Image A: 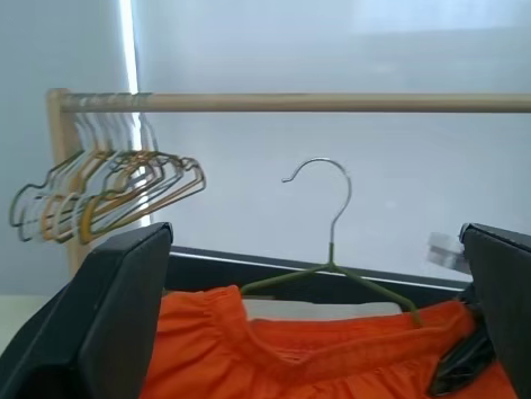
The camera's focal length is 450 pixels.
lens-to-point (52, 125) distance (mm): 734
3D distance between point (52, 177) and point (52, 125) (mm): 88
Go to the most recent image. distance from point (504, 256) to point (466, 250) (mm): 18
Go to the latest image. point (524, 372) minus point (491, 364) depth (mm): -259
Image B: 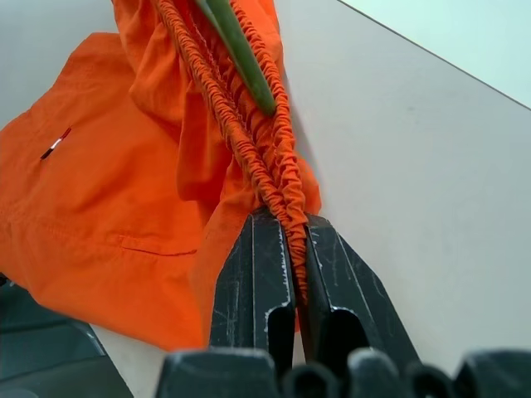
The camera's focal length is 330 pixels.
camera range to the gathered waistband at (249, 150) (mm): 89
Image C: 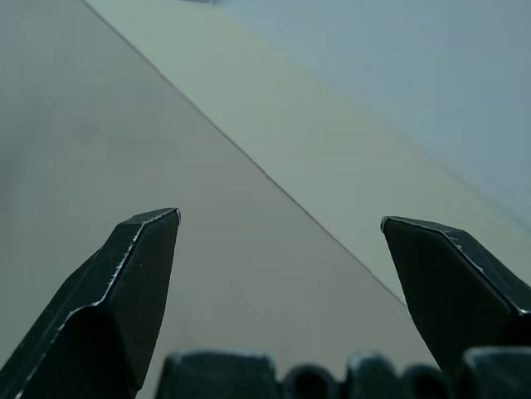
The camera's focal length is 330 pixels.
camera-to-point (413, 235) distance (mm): 85
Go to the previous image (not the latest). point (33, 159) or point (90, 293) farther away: point (33, 159)
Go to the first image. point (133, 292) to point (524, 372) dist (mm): 72
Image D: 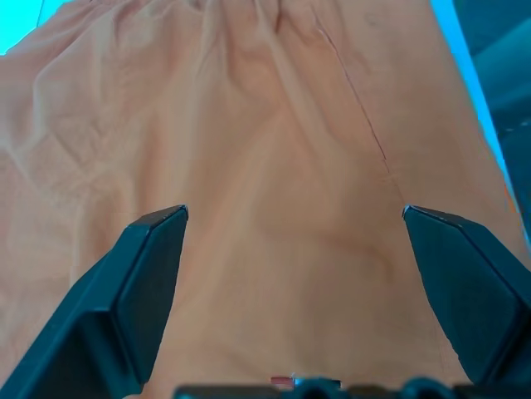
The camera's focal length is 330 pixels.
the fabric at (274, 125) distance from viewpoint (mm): 192
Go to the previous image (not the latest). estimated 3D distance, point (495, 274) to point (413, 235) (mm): 23
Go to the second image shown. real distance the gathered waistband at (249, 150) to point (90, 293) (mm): 172
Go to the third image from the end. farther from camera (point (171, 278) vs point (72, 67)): point (72, 67)
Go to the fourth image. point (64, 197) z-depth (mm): 214
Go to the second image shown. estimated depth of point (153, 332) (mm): 187
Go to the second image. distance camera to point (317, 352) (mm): 63
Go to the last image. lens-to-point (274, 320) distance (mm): 162
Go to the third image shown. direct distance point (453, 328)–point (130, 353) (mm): 67
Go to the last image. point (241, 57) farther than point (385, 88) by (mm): 31
